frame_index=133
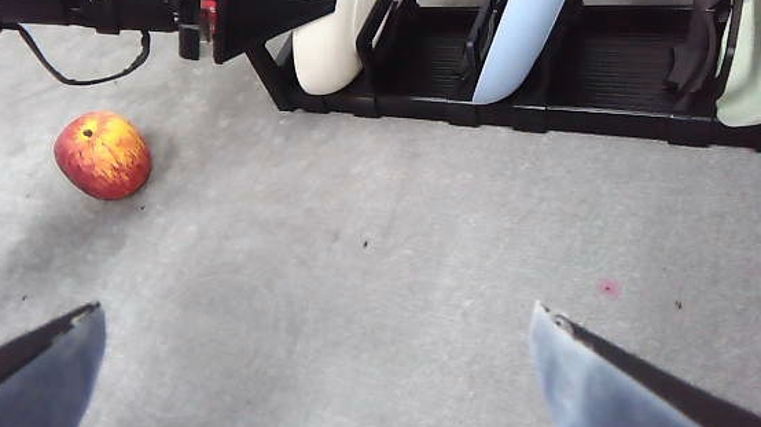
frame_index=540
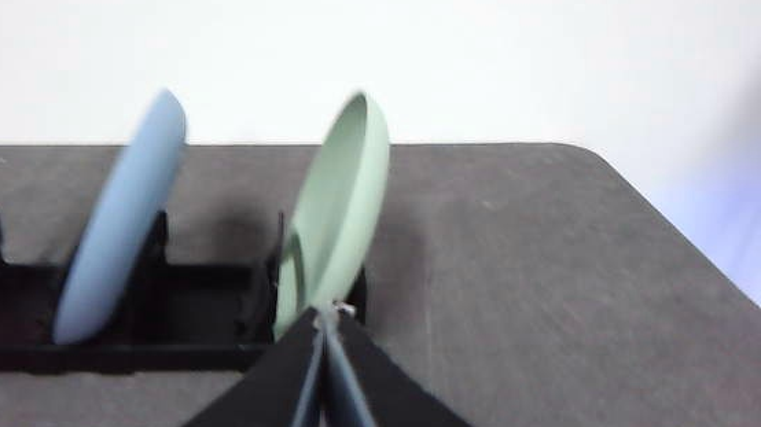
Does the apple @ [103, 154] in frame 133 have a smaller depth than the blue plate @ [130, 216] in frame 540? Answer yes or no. no
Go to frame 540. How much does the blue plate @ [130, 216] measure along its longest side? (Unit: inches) 7.1
